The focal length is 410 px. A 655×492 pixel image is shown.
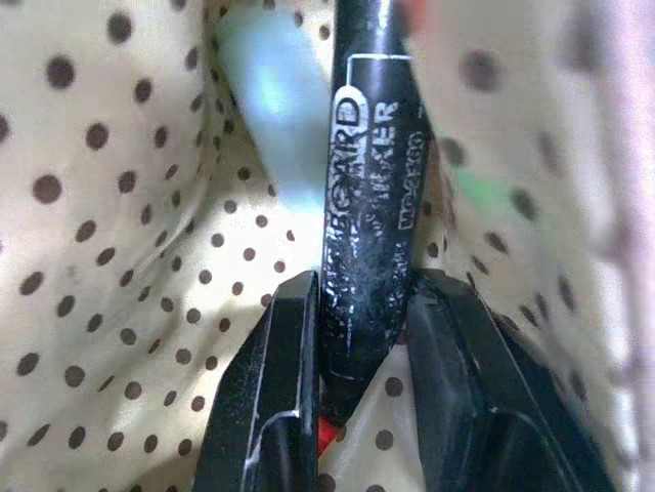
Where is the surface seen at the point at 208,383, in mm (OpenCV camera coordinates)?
(-32, 38, 112)

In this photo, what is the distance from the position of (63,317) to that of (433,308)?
2.82 inches

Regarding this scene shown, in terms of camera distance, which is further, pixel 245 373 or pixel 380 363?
pixel 380 363

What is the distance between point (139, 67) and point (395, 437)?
9.6cm

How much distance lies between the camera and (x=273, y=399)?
6.2 centimetres

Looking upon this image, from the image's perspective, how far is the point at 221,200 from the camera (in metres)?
0.118

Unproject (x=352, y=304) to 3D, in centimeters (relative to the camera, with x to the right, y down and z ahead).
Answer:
(0.7, 1.3, 8.7)

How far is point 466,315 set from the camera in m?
0.074

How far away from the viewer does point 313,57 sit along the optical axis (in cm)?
10.9

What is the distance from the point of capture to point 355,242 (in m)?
0.081

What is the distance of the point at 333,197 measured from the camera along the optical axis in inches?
3.15

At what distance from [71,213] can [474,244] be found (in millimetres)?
72

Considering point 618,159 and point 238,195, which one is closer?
point 618,159

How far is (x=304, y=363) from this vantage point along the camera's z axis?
6.7 centimetres

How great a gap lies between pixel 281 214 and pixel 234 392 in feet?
0.222

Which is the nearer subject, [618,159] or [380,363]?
[618,159]

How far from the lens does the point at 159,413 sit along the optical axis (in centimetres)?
10.7

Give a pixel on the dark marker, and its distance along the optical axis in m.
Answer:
(370,204), 0.076 m
